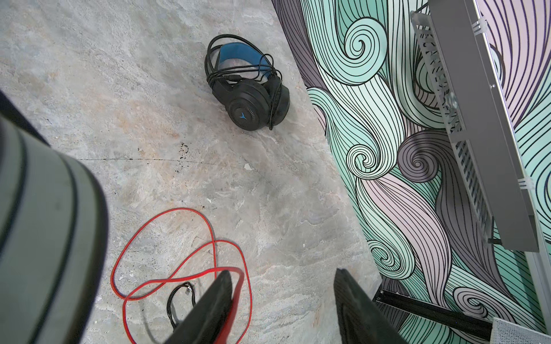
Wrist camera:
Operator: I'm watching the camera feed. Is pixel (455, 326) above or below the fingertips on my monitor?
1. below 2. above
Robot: 1
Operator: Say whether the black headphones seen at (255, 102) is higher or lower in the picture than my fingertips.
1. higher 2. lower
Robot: 1
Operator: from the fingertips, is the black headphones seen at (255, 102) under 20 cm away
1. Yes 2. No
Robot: 2
